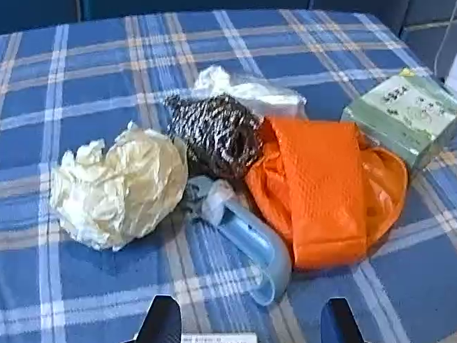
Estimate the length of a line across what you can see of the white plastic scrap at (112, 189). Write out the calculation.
Real size ~ 6.6 cm
Edges: (59, 217), (185, 152)
Apparent size = sqrt((185 - 59)**2 + (217 - 152)**2) = 142 px
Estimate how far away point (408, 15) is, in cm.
103.7
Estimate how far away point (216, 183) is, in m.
0.212
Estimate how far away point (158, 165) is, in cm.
18.6
